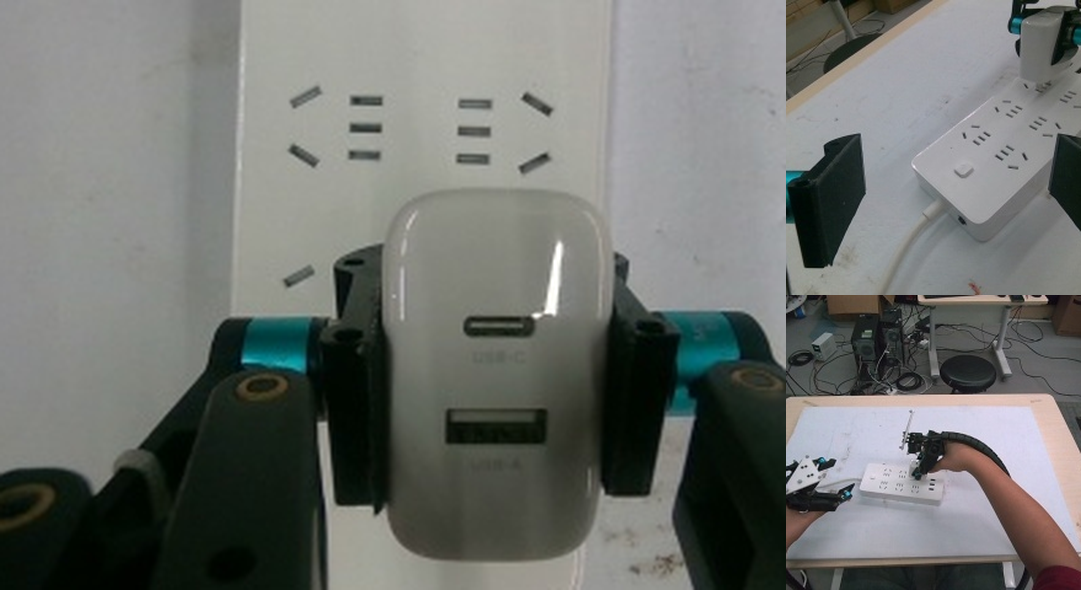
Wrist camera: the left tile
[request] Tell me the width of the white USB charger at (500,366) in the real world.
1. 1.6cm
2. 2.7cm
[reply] 2.
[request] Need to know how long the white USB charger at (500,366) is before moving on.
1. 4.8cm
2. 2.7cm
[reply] 1.
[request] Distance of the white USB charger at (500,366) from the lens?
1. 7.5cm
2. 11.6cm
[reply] 1.
